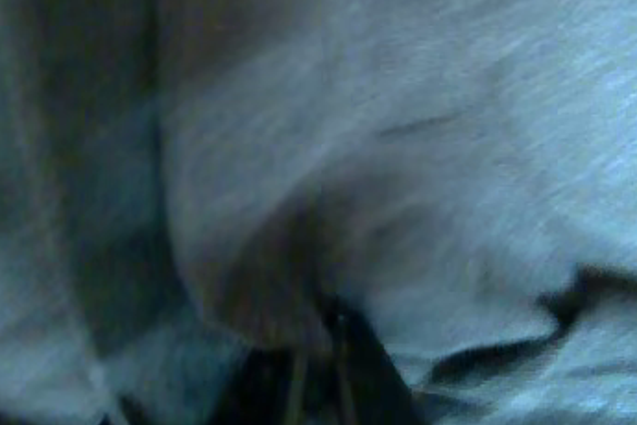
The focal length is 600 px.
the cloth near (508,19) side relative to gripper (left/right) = Right
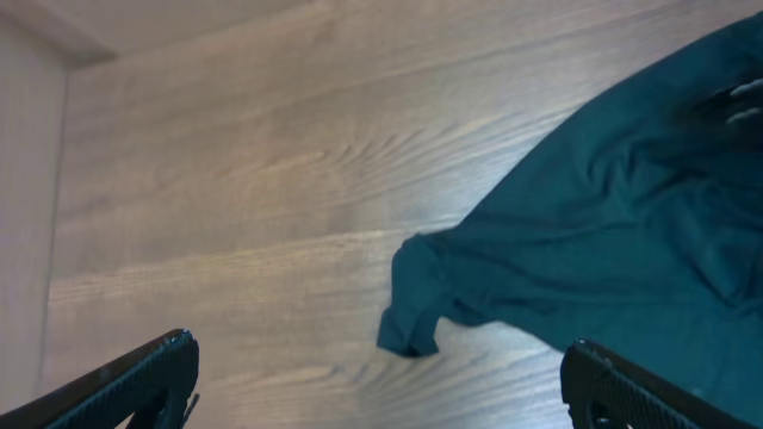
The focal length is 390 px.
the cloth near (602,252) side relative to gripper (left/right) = Right
